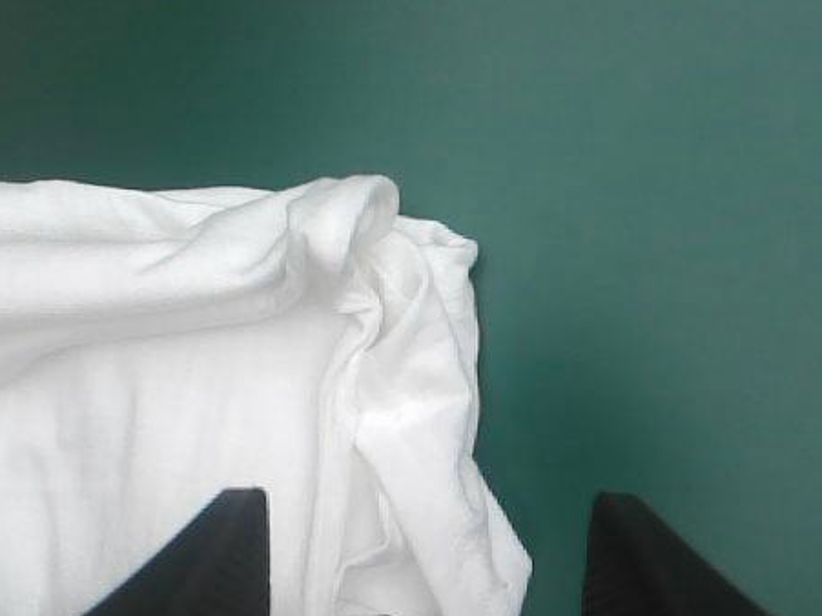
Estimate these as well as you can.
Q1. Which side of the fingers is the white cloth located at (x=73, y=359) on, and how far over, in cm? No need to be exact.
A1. 10 cm to the left.

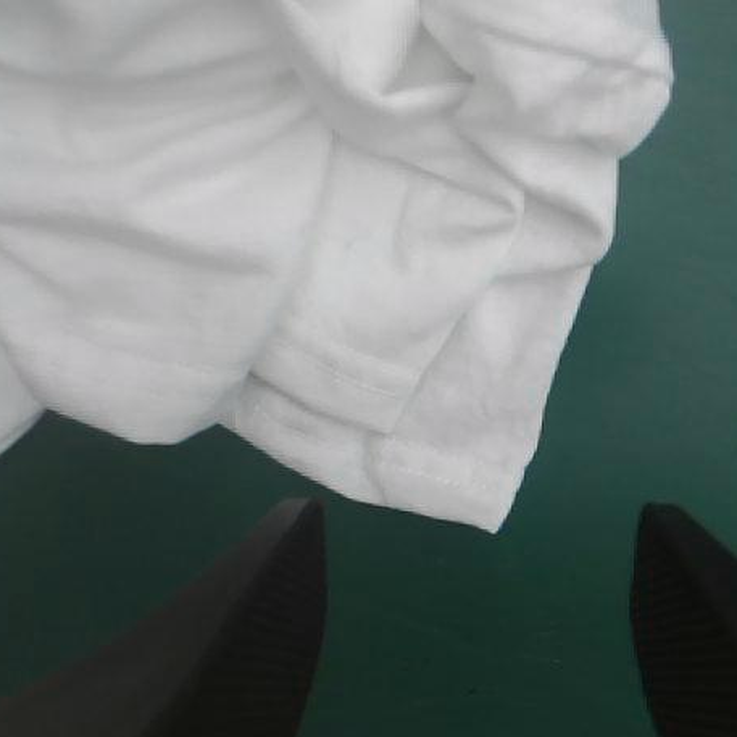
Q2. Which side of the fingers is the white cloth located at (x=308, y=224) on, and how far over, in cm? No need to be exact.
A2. 4 cm to the left.

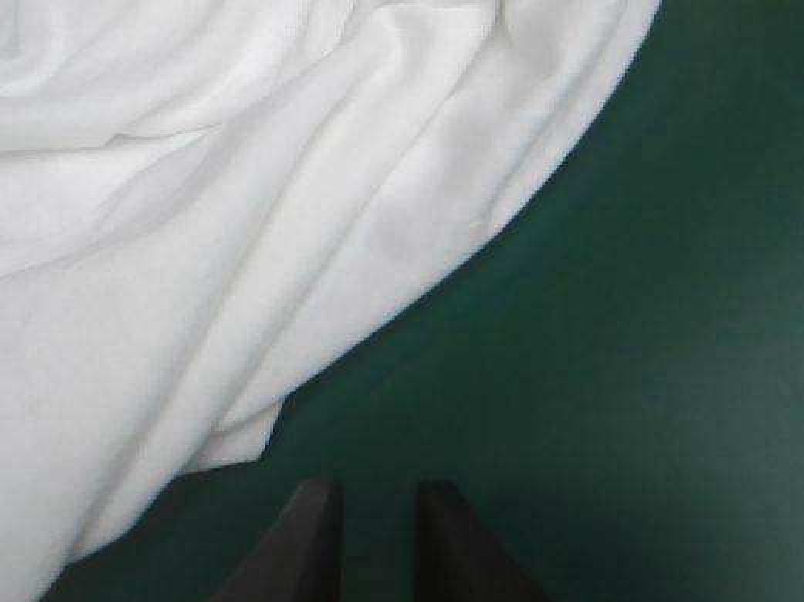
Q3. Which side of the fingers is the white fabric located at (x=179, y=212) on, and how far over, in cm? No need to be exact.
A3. 4 cm to the left.

